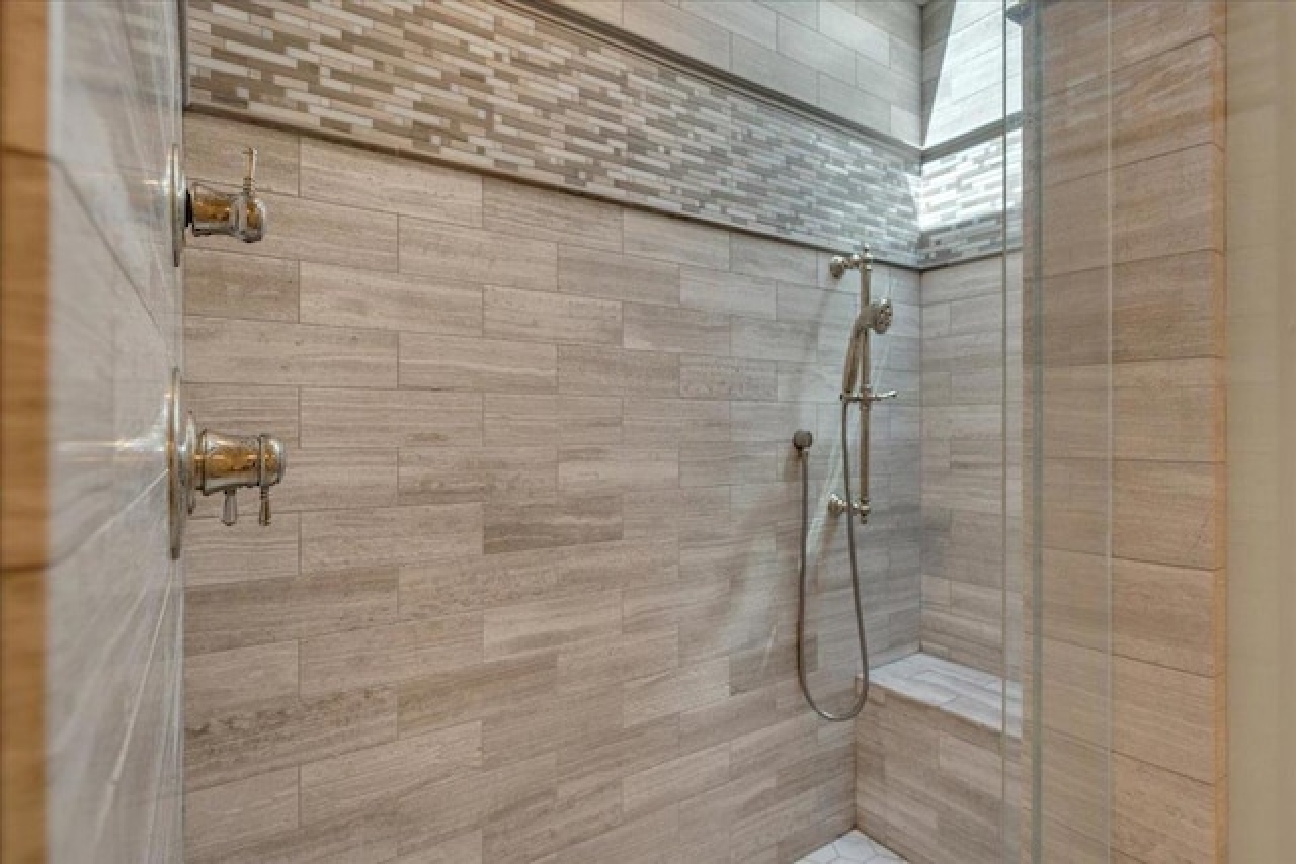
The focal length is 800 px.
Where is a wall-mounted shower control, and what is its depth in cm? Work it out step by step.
Position in the image: (215, 468)
Endpoints: (167, 444), (268, 494)
Size in pixels = sqrt((268 - 167)**2 + (494 - 444)**2) = 113 px
Physical size ~ 10.5 cm
Distance from the camera = focal length * physical size / size in pixels = 800 * 10.5 / 113 = 74.3 cm
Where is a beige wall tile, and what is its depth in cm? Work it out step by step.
Position in the image: (288, 608)
Endpoints: (185, 624), (395, 591)
Size in pixels = sqrt((395 - 185)**2 + (624 - 591)**2) = 213 px
Physical size ~ 29.4 cm
Distance from the camera = focal length * physical size / size in pixels = 800 * 29.4 / 213 = 110.4 cm
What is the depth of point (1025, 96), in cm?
89.3
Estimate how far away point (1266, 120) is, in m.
0.83
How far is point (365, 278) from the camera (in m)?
1.16
